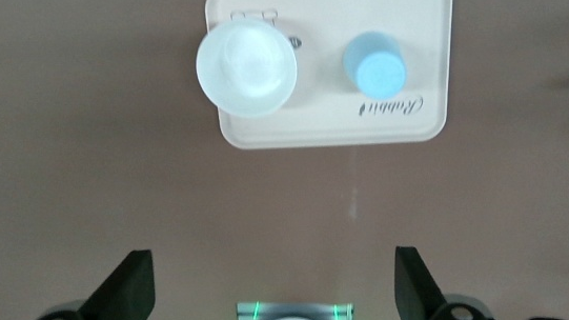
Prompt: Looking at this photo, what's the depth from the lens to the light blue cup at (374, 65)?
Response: 43.7 cm.

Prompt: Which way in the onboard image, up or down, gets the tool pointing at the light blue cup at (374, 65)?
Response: Up.

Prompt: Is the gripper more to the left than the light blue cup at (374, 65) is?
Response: yes

